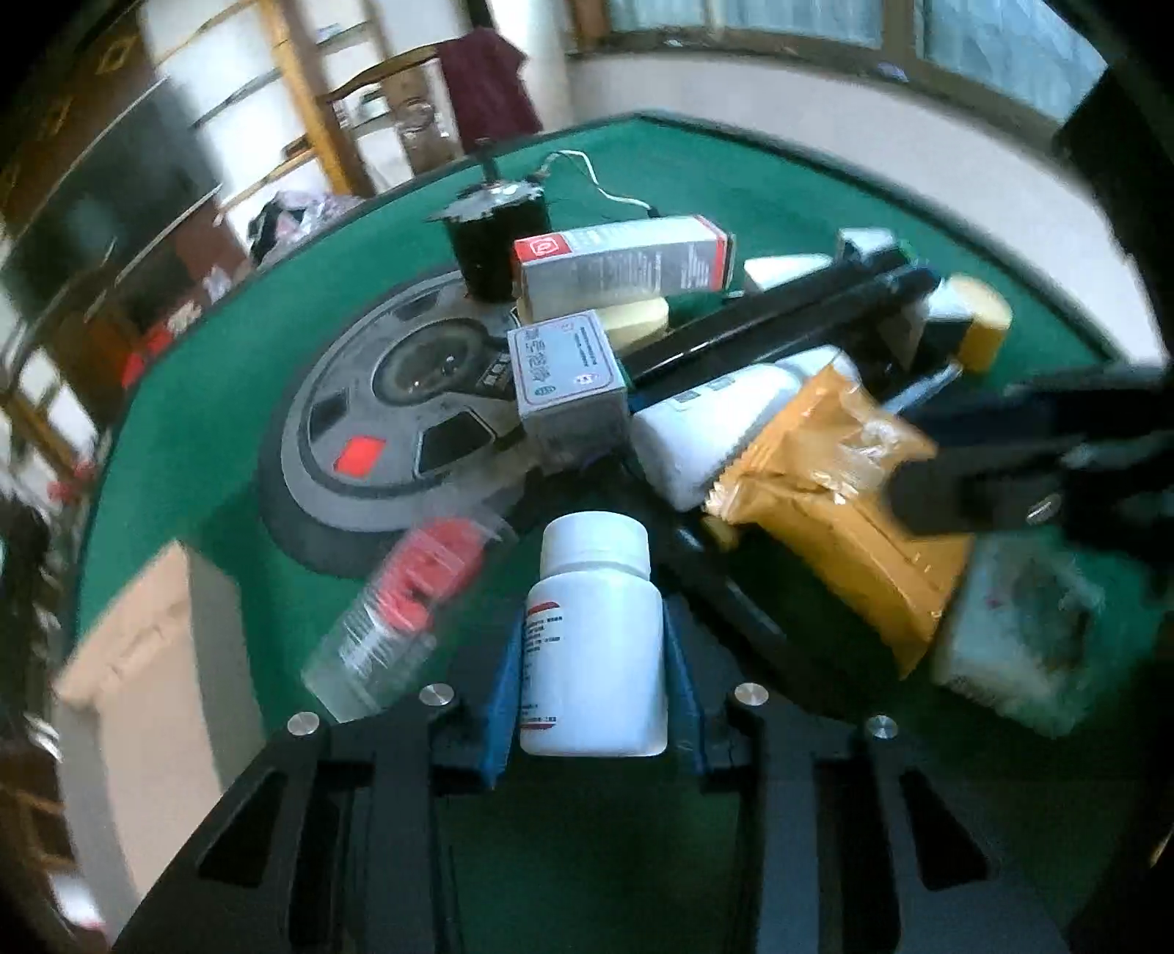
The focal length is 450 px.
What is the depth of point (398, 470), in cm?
16.7
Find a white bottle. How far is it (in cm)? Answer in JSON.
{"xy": [595, 632], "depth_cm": 9.3}
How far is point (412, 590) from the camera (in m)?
0.139
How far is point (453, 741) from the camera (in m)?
0.067
